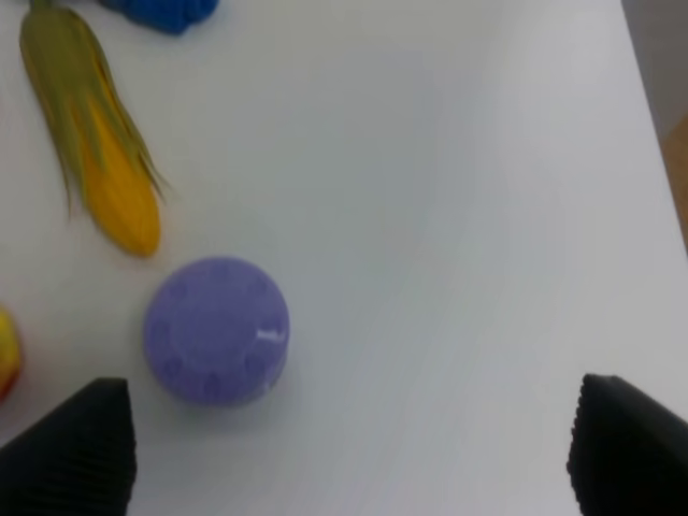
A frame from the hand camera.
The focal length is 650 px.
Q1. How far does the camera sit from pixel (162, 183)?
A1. 45.9 cm

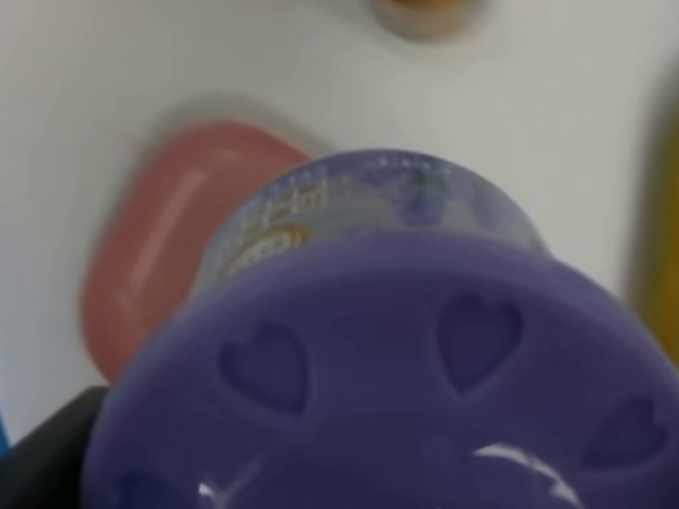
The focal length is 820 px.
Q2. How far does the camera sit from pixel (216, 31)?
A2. 38.0 cm

